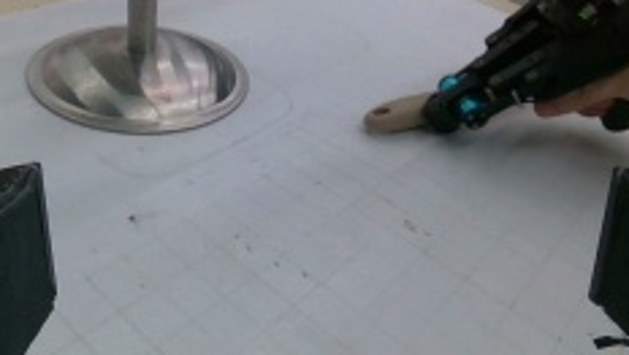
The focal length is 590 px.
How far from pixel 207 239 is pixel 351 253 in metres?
0.07

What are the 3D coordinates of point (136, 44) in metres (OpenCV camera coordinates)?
(-0.120, -0.090, 0.386)

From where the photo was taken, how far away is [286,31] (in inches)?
19.79

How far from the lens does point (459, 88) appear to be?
38.5 centimetres

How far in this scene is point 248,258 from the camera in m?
0.28

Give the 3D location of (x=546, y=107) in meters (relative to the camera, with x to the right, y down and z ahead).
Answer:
(0.144, -0.044, 0.379)

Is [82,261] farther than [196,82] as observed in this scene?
No

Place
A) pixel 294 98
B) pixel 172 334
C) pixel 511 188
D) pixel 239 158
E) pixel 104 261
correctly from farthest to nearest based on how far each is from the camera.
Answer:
pixel 294 98, pixel 511 188, pixel 239 158, pixel 104 261, pixel 172 334

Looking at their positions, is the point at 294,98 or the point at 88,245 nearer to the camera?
the point at 88,245

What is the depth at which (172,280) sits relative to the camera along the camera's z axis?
0.865 feet

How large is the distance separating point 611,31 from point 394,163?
5.68 inches

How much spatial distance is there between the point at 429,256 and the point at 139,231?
0.15 m

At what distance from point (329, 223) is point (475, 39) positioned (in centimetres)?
32.7

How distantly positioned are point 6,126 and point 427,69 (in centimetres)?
32.4

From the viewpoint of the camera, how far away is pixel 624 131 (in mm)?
469

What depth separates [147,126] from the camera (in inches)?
13.66

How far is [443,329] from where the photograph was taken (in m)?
0.27

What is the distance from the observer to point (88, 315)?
0.787 ft

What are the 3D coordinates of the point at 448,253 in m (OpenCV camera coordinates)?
(0.069, 0.039, 0.316)

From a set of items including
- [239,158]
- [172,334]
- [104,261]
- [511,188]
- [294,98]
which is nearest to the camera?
[172,334]

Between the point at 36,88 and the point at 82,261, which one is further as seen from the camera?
the point at 36,88

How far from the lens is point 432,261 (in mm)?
308

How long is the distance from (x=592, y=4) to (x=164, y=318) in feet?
0.96
